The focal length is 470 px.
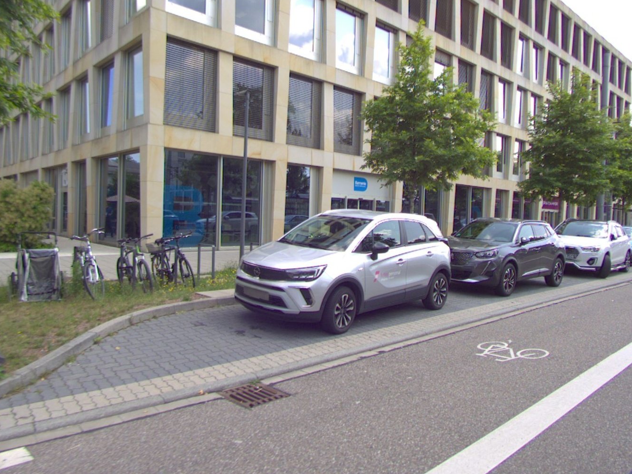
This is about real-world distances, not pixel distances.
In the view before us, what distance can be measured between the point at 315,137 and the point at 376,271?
14960 mm

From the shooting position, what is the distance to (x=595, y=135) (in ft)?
75.1

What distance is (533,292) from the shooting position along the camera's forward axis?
10628mm

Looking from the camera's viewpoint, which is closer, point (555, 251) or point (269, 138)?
point (555, 251)

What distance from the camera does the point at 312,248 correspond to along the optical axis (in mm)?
6585

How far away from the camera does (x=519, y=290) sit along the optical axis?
10.6 meters

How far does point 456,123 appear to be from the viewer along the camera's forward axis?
48.1 feet

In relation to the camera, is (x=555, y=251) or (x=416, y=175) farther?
(x=416, y=175)

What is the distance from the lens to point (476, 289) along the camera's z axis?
10362 mm

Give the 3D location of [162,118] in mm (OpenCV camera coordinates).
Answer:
(-5244, -3869, 15559)

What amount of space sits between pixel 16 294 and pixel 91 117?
13.8m

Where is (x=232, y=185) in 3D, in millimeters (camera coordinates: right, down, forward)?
(-4441, -2643, 24658)

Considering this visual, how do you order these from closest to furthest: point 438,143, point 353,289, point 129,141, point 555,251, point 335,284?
1. point 335,284
2. point 353,289
3. point 555,251
4. point 438,143
5. point 129,141

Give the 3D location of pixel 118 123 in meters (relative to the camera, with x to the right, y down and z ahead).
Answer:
(-7.46, -4.10, 17.10)

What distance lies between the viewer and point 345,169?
73.6ft

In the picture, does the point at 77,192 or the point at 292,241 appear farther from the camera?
the point at 77,192

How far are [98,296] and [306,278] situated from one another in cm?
351

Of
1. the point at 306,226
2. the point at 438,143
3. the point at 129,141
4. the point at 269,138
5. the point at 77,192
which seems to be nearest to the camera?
the point at 306,226

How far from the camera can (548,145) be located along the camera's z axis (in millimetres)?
23396

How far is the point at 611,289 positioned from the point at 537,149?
14.1 metres

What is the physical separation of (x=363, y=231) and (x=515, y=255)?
4.68 metres

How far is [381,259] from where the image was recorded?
687 cm

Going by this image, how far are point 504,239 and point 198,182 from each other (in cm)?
1671
